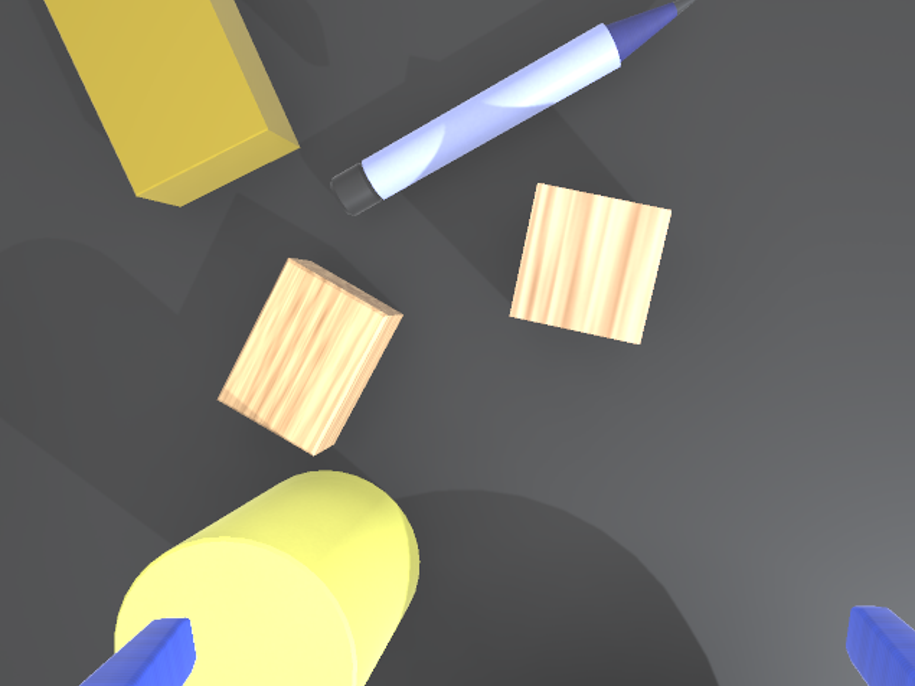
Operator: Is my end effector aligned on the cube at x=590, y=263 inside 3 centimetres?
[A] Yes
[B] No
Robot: [B] No
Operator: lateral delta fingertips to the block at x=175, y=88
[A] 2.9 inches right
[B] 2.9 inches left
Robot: [B] 2.9 inches left
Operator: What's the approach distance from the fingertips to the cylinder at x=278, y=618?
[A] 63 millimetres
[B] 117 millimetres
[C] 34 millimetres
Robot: [C] 34 millimetres
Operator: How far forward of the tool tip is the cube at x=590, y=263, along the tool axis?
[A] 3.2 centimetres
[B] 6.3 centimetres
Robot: [B] 6.3 centimetres
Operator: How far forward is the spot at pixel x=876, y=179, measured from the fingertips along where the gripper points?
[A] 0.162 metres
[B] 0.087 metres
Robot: [B] 0.087 metres
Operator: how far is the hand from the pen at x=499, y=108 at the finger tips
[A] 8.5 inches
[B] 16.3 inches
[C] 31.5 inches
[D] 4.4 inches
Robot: [D] 4.4 inches
